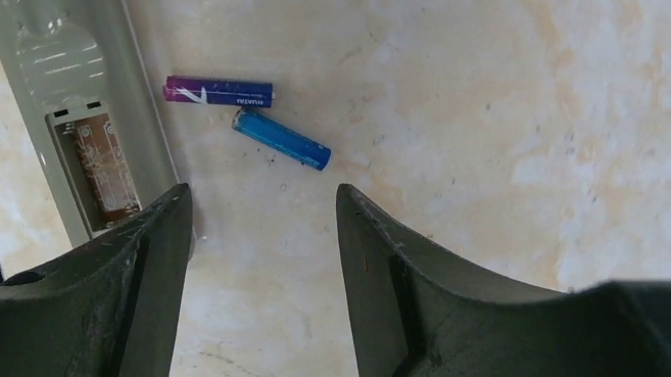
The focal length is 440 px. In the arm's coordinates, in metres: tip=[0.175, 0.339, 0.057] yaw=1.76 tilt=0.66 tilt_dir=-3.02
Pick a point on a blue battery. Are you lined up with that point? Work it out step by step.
Blue battery: pixel (252, 124)
Spot straight below the gripper: (260, 160)
Offset right in the image: about -0.003 m
Offset up in the image: about 0.017 m
Image right, in the arm's axes = (cos(yaw), sin(yaw)) = (cos(1.76), sin(1.76)) = (-0.188, 0.982)
Image up, in the arm's axes = (-sin(yaw), cos(yaw)) = (-0.982, -0.188)
Move = offset right * image right + offset up * image up = -0.003 * (-0.188, 0.982) + 0.017 * (-0.982, -0.188) = (-0.016, -0.006) m
Goal = tip + move = (0.175, 0.339) + (-0.016, -0.006) = (0.159, 0.333) m
Length of the move = sqrt((-0.016)^2 + (-0.006)^2) = 0.017 m
Lined up (within 0.02 m)? 0.017 < 0.02, so yes
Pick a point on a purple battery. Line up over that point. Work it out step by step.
Purple battery: pixel (187, 90)
Spot straight below the gripper: (260, 160)
Offset right in the image: about -0.029 m
Offset up in the image: about 0.031 m
Image right, in the arm's axes = (cos(yaw), sin(yaw)) = (cos(1.76), sin(1.76)) = (-0.188, 0.982)
Image up, in the arm's axes = (-sin(yaw), cos(yaw)) = (-0.982, -0.188)
Move = offset right * image right + offset up * image up = -0.029 * (-0.188, 0.982) + 0.031 * (-0.982, -0.188) = (-0.025, -0.034) m
Goal = tip + move = (0.175, 0.339) + (-0.025, -0.034) = (0.150, 0.305) m
Length of the move = sqrt((-0.025)^2 + (-0.034)^2) = 0.042 m
Lined up before moving (within 0.02 m)? 0.042 >= 0.02, so no
